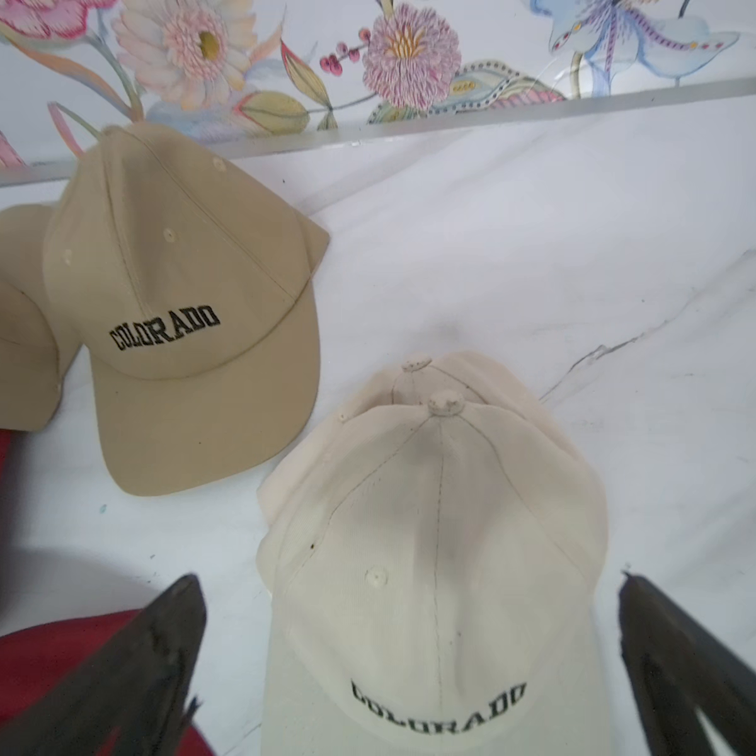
Q1. Which way must the tan cap at column 181, row 258 move, left or right in the image, to line up with the gripper?
A. right
B. left
A1. A.

Q2. If the gripper travels 43 cm the way it's pointing, do its fingertips pass the point level with the tan cap at column 181, row 258?
A. Yes
B. No
A2. A.

